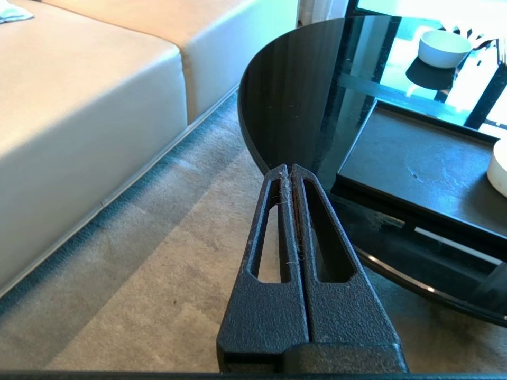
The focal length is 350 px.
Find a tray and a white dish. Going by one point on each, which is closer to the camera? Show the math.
Tray: pixel (411, 173), depth ≈ 54.8 cm
White dish: pixel (443, 45), depth ≈ 83.9 cm
Depths: 54.8 < 83.9
Closer: tray
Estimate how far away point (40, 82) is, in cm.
70.7
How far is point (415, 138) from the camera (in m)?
0.61
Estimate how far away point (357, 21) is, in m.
0.98
